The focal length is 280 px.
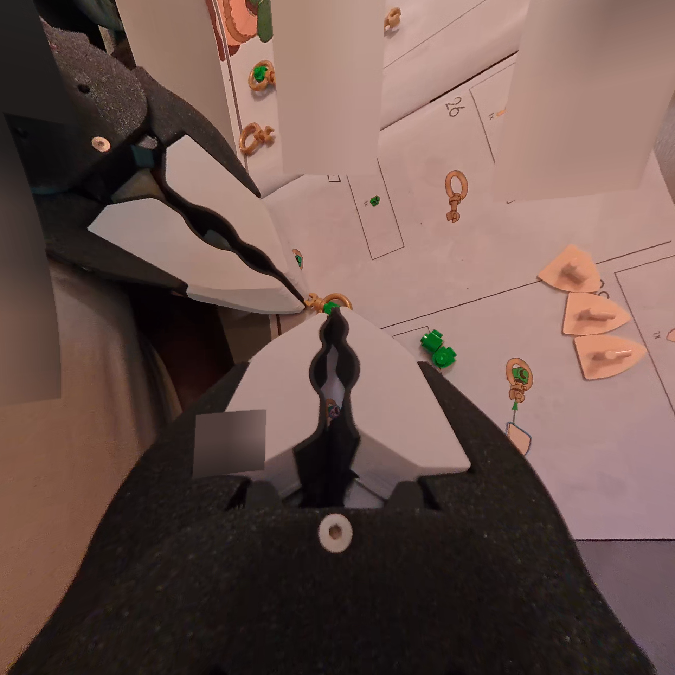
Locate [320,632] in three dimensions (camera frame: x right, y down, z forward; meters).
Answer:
(-0.002, 0.041, 0.039)

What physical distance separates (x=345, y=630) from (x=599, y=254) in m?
0.14

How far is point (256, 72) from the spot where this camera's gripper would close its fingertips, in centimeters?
16.4

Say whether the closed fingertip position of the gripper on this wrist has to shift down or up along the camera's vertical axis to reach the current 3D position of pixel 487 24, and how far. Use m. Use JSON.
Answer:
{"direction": "up", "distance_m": 0.132}

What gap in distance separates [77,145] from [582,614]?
19.4 cm

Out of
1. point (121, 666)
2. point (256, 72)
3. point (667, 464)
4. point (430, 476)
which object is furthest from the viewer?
point (256, 72)

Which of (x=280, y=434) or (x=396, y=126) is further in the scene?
(x=396, y=126)

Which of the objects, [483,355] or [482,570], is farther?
[483,355]

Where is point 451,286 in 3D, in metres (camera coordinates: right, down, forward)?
(0.052, -0.023, 0.129)

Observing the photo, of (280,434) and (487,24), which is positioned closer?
(280,434)

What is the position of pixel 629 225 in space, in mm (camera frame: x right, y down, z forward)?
(108, -41, 105)

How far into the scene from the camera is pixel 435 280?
0.433 ft

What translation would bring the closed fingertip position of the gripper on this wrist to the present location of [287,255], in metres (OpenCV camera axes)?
(-0.025, -0.032, 0.004)

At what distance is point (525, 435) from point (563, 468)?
1.6 cm

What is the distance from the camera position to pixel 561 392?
110mm

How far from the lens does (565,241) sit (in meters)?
0.11

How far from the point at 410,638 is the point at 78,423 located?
0.15 m

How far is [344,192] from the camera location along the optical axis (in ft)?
0.50

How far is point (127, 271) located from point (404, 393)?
0.12 metres

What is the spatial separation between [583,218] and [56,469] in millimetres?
233

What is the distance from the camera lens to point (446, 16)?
137mm

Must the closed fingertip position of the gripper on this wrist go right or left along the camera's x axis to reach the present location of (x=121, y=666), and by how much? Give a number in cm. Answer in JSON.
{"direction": "left", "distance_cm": 2.6}

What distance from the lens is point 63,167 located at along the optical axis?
108mm

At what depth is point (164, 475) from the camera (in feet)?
0.20

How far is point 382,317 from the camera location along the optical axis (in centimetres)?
14.1

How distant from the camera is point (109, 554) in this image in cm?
5.0

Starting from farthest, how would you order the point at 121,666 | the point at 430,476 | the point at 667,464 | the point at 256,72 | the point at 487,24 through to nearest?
the point at 256,72 → the point at 487,24 → the point at 667,464 → the point at 430,476 → the point at 121,666
